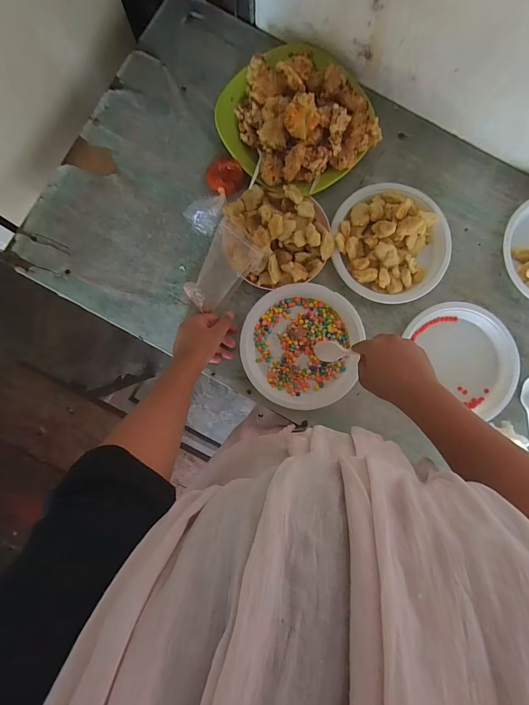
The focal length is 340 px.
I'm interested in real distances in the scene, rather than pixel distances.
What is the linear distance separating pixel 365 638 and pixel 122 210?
2.115ft

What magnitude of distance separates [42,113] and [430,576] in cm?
85.1

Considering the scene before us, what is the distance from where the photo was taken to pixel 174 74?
0.608 meters

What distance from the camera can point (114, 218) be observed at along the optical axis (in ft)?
1.928

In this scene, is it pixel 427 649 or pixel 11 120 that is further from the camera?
pixel 11 120

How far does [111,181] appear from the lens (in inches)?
23.27

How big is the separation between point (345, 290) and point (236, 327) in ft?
0.653

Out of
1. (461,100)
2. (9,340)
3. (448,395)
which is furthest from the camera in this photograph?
(9,340)

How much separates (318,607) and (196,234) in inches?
21.91

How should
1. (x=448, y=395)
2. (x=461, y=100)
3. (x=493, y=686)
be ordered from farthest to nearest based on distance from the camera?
(x=461, y=100) → (x=448, y=395) → (x=493, y=686)

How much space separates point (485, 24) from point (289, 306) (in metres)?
0.457

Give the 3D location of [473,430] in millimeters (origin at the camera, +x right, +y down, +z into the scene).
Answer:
(222, 83, 362)

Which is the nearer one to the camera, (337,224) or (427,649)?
(427,649)

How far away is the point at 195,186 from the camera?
1.949 ft

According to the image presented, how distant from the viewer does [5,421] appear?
0.804m

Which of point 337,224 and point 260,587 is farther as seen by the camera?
point 337,224

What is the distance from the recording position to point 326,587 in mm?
167

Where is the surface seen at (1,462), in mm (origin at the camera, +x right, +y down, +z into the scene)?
(-625, 262, 809)

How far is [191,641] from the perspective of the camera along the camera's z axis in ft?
0.497

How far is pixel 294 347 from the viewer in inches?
22.77

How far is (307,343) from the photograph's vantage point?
22.71 inches

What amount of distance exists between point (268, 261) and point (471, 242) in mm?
369

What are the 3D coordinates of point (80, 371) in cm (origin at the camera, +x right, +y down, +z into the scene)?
(-71.1, 7.4, 131.4)
